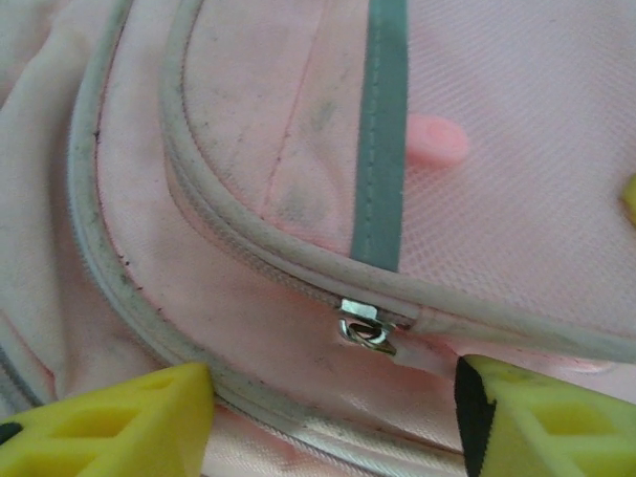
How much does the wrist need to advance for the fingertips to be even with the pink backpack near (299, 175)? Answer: 1.7 cm
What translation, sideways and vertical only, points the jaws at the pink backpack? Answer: left by 0.8 cm, up by 4.2 cm
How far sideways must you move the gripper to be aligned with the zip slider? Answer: right by 0.7 cm
